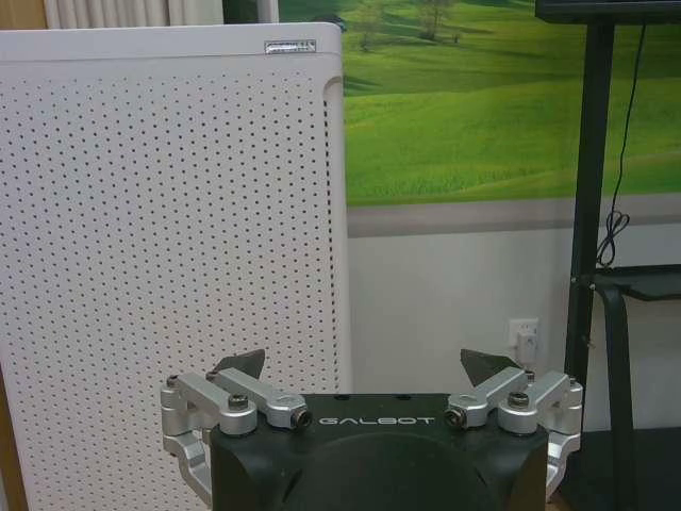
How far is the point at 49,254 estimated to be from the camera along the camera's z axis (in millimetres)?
617

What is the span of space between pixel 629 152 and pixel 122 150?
1216 mm

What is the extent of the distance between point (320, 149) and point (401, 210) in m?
0.58

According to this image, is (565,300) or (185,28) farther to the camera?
(565,300)

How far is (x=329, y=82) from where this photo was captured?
58.9 centimetres

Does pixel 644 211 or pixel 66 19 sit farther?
pixel 644 211

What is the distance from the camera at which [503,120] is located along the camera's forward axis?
43.36 inches

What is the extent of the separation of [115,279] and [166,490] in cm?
36.4

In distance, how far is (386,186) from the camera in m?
1.13

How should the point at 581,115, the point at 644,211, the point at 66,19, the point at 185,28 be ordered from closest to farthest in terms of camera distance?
the point at 185,28 → the point at 66,19 → the point at 581,115 → the point at 644,211

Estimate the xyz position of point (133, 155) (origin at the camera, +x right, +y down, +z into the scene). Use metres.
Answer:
(-0.296, -0.152, 0.595)

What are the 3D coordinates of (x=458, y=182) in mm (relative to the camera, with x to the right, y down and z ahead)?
(314, -215, 1131)

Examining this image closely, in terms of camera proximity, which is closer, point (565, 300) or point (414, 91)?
point (414, 91)

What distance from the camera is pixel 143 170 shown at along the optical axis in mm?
599

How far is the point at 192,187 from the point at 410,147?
673mm

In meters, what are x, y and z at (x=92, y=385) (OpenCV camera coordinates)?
(-0.393, 0.194, 0.658)

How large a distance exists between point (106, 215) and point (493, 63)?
0.97 meters

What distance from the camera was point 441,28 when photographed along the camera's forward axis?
105.6cm

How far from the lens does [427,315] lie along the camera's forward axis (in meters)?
1.20

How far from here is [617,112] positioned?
1.10 m

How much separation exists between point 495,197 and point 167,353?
0.90m

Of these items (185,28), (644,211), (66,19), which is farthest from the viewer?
(644,211)

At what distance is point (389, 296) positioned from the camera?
1191 millimetres
